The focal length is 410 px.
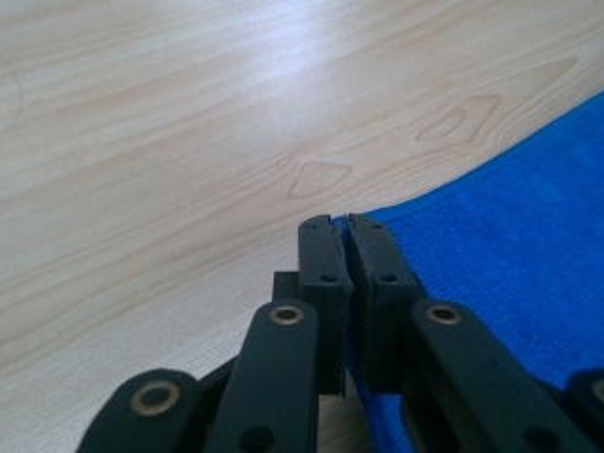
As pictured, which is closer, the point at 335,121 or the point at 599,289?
the point at 599,289

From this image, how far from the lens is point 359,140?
186 millimetres

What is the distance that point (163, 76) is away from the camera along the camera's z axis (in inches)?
7.63

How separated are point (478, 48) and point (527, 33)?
42 mm

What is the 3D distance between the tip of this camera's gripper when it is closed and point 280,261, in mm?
39

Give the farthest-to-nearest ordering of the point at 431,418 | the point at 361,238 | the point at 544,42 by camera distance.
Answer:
1. the point at 544,42
2. the point at 361,238
3. the point at 431,418

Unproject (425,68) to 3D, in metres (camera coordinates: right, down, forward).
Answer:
(0.066, -0.085, 0.220)

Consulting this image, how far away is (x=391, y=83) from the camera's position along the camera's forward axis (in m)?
0.210

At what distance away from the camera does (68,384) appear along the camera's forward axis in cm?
12.0

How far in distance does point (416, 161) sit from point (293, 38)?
99 millimetres

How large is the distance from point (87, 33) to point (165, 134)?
8.2 centimetres

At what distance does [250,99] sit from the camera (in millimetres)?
192

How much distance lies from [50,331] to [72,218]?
0.042 meters

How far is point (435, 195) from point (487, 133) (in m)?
0.053

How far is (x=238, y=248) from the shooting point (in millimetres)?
150

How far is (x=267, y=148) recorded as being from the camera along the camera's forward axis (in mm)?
177

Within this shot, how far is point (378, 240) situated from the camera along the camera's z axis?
0.320ft

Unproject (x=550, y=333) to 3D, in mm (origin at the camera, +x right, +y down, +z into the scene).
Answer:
(82, 35, 135)

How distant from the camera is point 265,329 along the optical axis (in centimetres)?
6.9

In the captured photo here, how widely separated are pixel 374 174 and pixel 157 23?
0.142m

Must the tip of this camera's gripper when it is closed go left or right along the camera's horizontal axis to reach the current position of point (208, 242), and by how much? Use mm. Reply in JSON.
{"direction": "left", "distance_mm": 42}

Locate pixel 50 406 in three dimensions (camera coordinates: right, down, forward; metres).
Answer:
(-0.073, 0.052, 0.116)

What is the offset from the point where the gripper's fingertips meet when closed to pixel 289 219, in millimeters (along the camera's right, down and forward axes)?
(-13, -10, 46)

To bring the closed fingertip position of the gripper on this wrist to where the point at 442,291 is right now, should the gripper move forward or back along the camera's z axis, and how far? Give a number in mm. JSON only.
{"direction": "forward", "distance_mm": 29}

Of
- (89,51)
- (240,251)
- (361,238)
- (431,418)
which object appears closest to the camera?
(431,418)

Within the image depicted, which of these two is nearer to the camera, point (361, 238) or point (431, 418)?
point (431, 418)

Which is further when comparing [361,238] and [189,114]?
[189,114]
